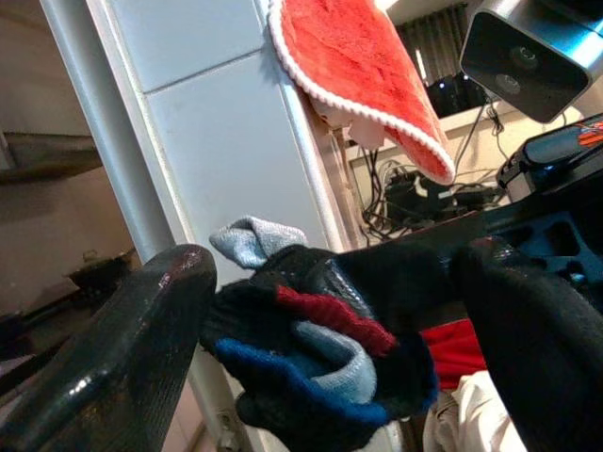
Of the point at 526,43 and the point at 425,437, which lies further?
the point at 425,437

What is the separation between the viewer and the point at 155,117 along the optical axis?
332 mm

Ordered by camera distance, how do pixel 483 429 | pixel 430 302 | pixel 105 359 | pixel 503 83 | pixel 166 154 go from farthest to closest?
pixel 166 154, pixel 483 429, pixel 503 83, pixel 430 302, pixel 105 359

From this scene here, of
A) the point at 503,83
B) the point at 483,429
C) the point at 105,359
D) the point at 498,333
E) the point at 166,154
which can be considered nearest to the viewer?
the point at 105,359

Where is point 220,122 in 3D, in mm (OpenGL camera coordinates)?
(-71, 91, -326)

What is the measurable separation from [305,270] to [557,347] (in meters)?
0.065

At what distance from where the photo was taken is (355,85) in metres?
0.350

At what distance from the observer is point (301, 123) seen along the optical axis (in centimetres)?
32.5

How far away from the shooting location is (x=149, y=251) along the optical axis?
0.345 metres

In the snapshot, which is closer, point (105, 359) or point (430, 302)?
point (105, 359)

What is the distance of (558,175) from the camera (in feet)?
0.370

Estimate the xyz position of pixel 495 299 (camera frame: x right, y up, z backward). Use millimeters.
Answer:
(41, -15, -81)

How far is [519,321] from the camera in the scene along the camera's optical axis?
0.238ft

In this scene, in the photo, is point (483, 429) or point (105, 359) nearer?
point (105, 359)

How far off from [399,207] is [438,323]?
0.763 meters

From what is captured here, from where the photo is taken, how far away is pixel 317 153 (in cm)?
35.1

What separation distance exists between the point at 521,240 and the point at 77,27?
0.370 m

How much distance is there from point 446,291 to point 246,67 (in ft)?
0.920

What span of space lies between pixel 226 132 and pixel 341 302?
10.24 inches

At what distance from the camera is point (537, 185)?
118 millimetres

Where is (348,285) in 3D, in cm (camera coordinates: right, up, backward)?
(1.3, -1.6, -10.6)

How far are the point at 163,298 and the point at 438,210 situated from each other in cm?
77.9

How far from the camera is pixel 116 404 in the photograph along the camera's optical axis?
57 mm
